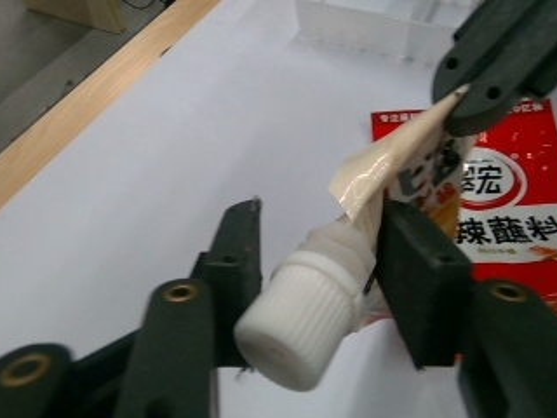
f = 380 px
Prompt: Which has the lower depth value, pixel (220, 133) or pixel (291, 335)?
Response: pixel (291, 335)

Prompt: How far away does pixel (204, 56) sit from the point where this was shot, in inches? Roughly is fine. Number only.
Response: 17

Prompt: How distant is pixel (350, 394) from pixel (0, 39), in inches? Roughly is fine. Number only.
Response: 80

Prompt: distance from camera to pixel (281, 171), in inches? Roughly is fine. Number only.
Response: 13

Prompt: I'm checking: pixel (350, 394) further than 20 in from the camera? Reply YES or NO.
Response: NO

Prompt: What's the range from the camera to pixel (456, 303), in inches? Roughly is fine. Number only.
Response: 3

